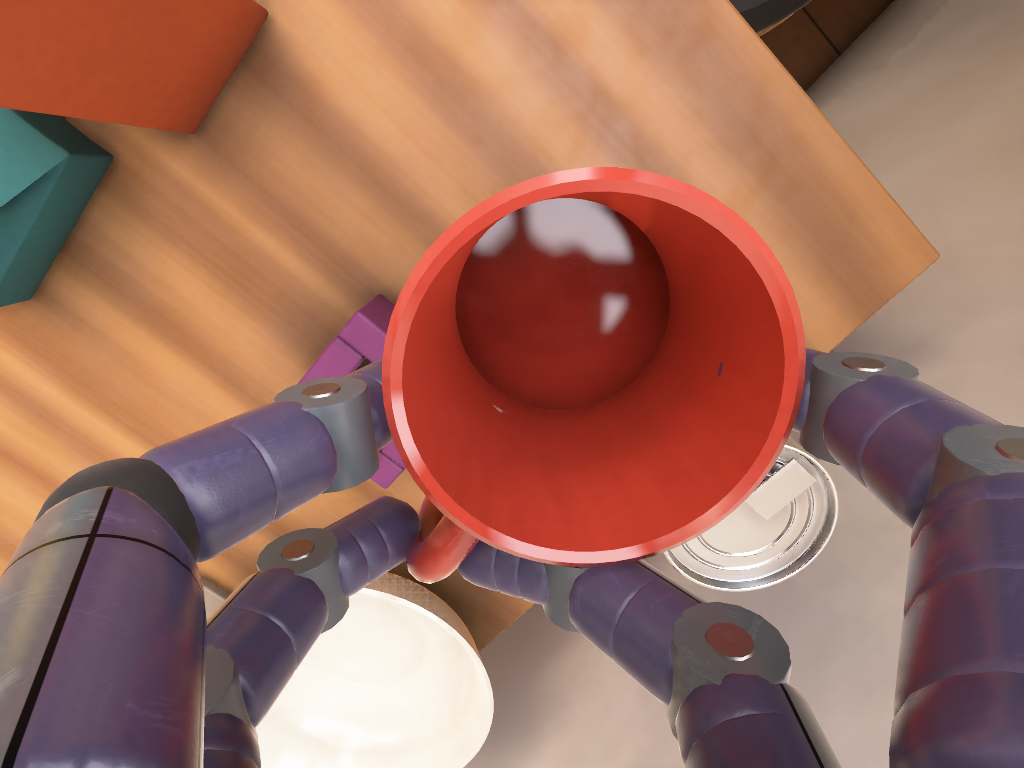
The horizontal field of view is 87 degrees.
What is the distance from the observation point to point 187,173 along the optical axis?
10.97 inches

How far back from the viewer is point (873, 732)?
0.793ft

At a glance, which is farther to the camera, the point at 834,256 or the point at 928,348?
the point at 928,348

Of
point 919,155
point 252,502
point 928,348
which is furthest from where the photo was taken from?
point 919,155

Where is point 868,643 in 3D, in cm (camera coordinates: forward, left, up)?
(26.8, -17.6, -12.8)

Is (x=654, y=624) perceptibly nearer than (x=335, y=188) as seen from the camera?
Yes

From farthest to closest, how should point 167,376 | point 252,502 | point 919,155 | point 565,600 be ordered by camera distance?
1. point 919,155
2. point 167,376
3. point 565,600
4. point 252,502

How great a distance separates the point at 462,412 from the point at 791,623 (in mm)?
263

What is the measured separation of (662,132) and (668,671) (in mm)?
247

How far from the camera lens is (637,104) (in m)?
0.264

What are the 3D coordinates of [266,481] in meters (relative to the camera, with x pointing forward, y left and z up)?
(0.096, 0.043, -0.017)

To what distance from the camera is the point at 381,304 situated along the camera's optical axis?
0.285 m

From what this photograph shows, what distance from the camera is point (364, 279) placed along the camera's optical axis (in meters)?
0.296

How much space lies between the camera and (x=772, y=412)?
112mm

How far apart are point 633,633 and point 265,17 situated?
0.296 m

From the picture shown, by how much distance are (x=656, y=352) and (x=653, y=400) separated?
2.4 cm

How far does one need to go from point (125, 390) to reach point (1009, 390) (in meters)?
0.501

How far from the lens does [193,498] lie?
0.087 m

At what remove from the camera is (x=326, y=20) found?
254mm

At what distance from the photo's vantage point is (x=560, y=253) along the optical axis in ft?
0.581

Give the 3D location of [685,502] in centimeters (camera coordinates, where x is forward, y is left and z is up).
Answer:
(12.5, -4.0, -2.7)

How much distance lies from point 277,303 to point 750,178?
0.259 m

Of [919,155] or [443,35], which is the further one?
[919,155]
